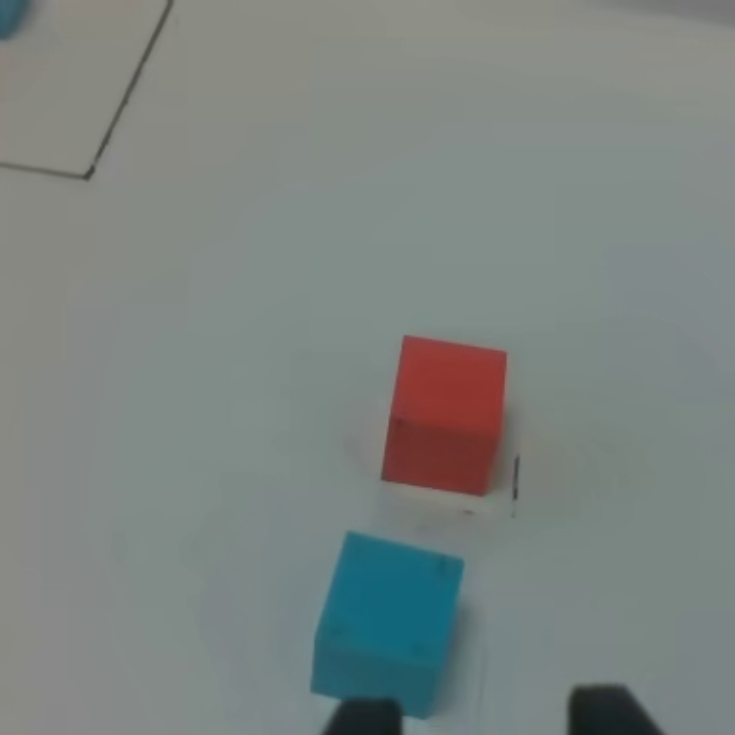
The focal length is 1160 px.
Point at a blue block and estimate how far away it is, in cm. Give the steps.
Pixel: (389, 621)
Endpoints: (322, 609), (452, 641)
Size in the image = sqrt((452 - 322)**2 + (641 - 609)**2) = 134 px
Real size ~ 4.1 cm
Depth = focal length * real size / size in the image = 1160 * 4.1 / 134 = 35.5 cm
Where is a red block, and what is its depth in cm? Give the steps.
Pixel: (446, 412)
Endpoints: (435, 487), (459, 342)
Size in the image = sqrt((459 - 435)**2 + (487 - 342)**2) = 147 px
Real size ~ 5.4 cm
Depth = focal length * real size / size in the image = 1160 * 5.4 / 147 = 42.6 cm
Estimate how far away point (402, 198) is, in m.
0.535
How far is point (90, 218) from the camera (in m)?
0.498
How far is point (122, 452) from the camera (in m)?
0.424
